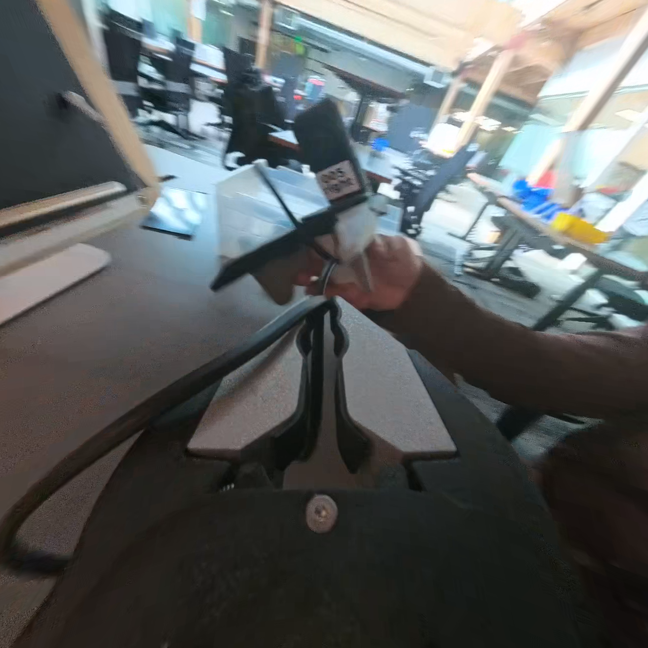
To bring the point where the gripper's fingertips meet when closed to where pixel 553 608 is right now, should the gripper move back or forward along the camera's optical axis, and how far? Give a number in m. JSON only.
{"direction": "back", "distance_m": 0.112}

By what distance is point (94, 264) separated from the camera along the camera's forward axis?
315mm

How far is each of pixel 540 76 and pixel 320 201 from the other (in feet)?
23.884

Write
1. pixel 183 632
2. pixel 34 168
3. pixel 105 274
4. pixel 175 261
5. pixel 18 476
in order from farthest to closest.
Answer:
pixel 175 261 > pixel 105 274 > pixel 34 168 > pixel 18 476 > pixel 183 632

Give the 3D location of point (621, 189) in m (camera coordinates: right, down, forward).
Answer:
(4.020, -1.820, 3.669)

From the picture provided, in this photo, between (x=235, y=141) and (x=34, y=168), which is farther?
(x=235, y=141)

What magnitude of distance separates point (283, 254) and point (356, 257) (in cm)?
7.6

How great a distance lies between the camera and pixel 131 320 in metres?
0.275

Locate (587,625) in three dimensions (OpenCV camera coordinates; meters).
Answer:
(0.039, 0.045, 0.041)

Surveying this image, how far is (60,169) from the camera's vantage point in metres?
0.223

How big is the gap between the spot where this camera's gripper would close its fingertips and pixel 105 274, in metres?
0.301

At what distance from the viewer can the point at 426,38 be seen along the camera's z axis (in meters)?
4.904

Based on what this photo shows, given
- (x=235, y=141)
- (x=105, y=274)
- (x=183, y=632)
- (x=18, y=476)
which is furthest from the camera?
(x=235, y=141)

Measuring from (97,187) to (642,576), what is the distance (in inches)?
23.93

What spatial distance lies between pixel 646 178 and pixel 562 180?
2.940m

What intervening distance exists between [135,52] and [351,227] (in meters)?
3.033

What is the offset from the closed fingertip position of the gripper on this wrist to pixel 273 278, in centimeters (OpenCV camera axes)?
(-4.5, -2.6, 9.2)

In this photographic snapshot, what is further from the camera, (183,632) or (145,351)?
(145,351)

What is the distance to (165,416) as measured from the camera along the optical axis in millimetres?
72

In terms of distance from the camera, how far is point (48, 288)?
0.271 metres

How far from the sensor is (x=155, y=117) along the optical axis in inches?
130.21

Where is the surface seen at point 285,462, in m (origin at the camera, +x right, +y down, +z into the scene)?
(-0.010, 0.038, 0.074)

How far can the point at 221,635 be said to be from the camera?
3.8cm

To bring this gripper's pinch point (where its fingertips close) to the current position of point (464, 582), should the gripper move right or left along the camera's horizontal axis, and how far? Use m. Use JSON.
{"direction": "right", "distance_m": 0.022}

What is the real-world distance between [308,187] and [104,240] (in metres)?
0.340

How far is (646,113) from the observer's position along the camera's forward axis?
136.17 inches

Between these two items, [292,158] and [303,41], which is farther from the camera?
[303,41]
